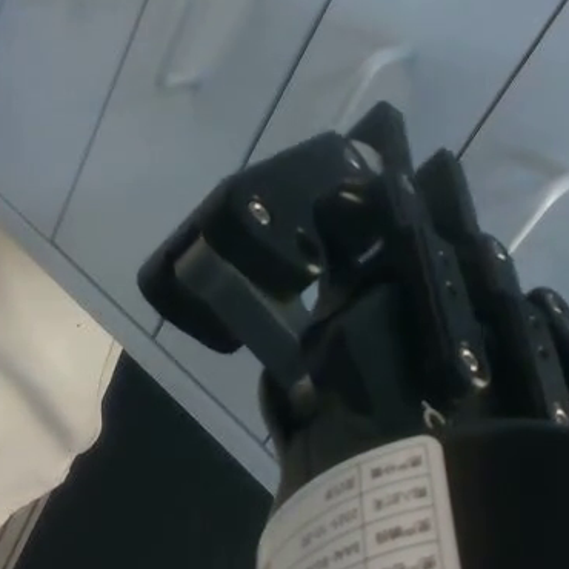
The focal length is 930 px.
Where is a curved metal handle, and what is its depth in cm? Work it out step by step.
Location: (388, 56)
Edge pixels: (337, 117), (398, 46)
Apparent size = sqrt((398 - 337)**2 + (117 - 46)**2) = 94 px
Actual size ~ 3.5 cm
Depth = focal length * actual size / apparent size = 930 * 3.5 / 94 = 34.6 cm
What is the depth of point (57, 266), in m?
0.49
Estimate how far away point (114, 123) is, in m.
0.43
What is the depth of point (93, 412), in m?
0.95
